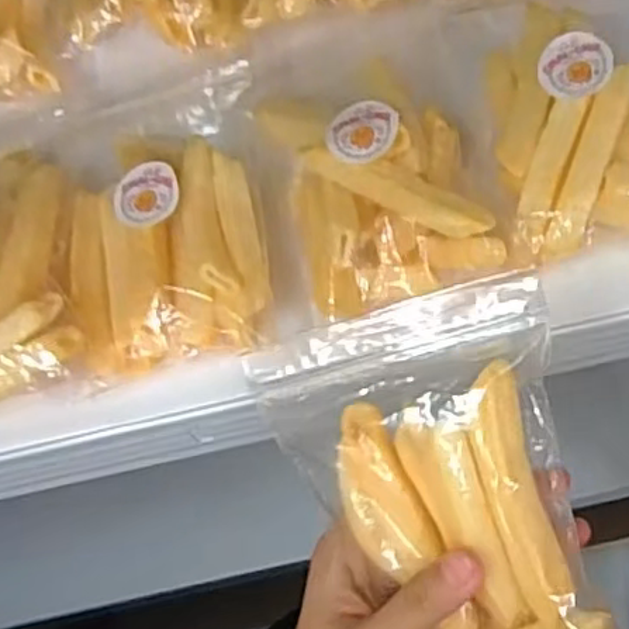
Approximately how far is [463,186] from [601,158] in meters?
0.058

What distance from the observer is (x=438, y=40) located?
0.383 m

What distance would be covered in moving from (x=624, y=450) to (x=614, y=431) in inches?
0.86

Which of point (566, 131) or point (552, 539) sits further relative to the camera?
point (566, 131)

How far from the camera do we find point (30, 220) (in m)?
0.364

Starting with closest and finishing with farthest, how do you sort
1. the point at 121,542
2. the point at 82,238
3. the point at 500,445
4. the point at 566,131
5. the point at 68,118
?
the point at 500,445, the point at 566,131, the point at 82,238, the point at 68,118, the point at 121,542

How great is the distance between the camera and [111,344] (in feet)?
1.155

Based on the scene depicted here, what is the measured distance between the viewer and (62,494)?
96.3 cm

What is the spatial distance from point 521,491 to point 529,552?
0.063ft

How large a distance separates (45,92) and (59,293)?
0.111 m

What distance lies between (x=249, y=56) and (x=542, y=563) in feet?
0.864

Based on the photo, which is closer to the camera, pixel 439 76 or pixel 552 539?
pixel 552 539

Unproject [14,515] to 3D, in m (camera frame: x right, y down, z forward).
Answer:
(-0.320, 0.226, 0.920)

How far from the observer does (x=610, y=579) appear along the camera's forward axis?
3.816ft

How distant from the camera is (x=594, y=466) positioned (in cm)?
72.6

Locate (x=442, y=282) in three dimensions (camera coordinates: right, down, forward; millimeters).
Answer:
(52, -12, 323)

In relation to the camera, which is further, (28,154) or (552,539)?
(28,154)

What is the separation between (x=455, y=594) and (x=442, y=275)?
0.136 metres

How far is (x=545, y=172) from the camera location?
1.072 ft

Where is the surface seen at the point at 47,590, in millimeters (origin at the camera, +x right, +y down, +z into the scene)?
(-295, 314, 922)

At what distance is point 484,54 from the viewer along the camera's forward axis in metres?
0.373

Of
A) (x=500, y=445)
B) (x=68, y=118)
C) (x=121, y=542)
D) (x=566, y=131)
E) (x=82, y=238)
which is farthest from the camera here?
(x=121, y=542)

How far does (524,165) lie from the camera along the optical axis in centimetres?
33.0
